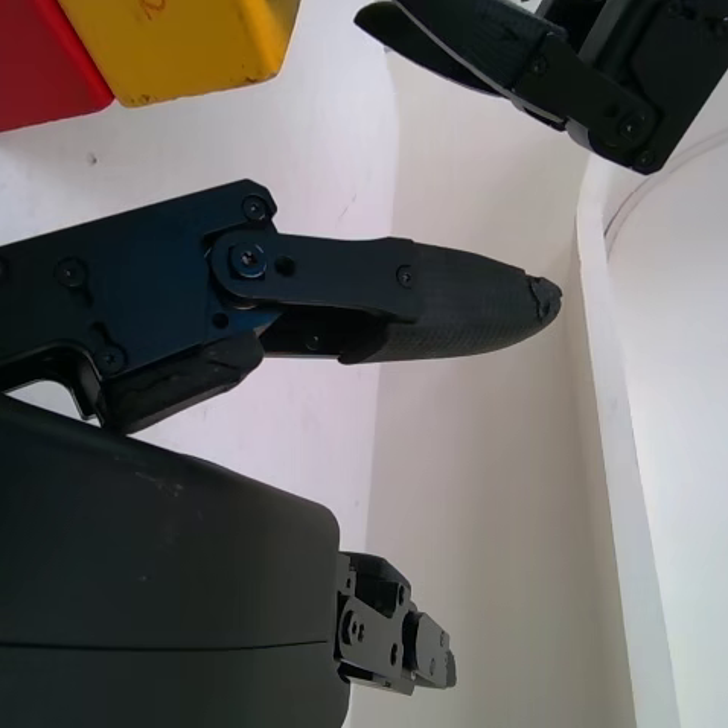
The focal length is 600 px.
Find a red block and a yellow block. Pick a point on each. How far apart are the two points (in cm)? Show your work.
Red block: at (8, 58), depth ≈ 14.9 cm
Yellow block: at (160, 49), depth ≈ 14.2 cm
Difference in the image plane ≈ 4.0 cm
Depth difference = 14.9 − 14.2 = 0.7 cm
Total distance = √(difference in the image plane² + depth difference²) = √(4.0² + 0.7²) = 4.1 cm
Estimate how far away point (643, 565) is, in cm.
53.7
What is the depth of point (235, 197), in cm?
9.2
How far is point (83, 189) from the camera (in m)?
0.22
